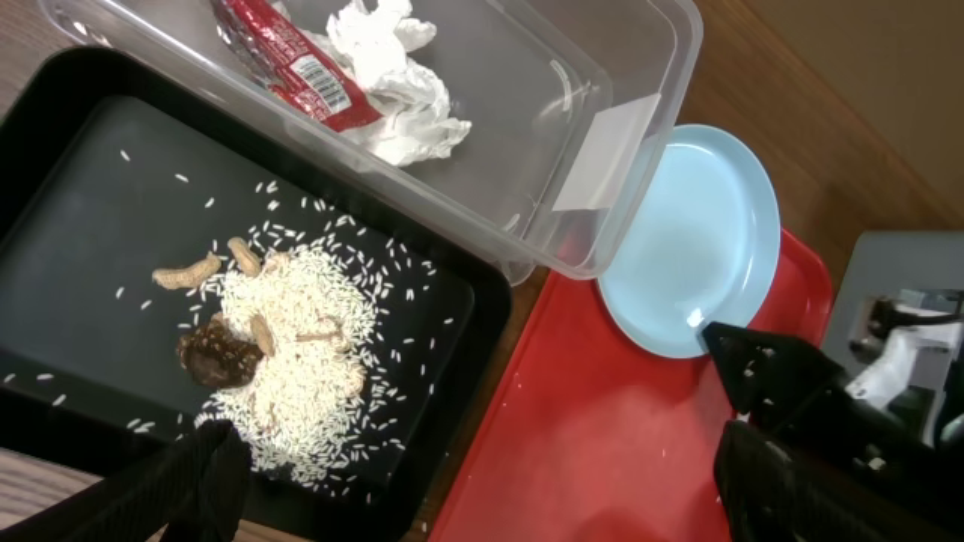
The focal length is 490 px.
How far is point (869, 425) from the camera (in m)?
0.294
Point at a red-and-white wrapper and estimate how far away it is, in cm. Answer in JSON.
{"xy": [289, 65], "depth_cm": 24.6}
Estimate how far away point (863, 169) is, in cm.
51.8
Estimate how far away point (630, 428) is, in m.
0.400
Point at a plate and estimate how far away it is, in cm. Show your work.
Position in the image: (687, 277)
Edges: (650, 350), (750, 151)
Size in pixels = √((750 - 650)² + (350 - 151)²) = 223 px
True size ≈ 19.5 cm
Depth = focal length × true size / size in pixels = 490 × 19.5 / 223 = 42.8 cm
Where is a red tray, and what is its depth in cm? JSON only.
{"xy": [588, 467], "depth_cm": 38.5}
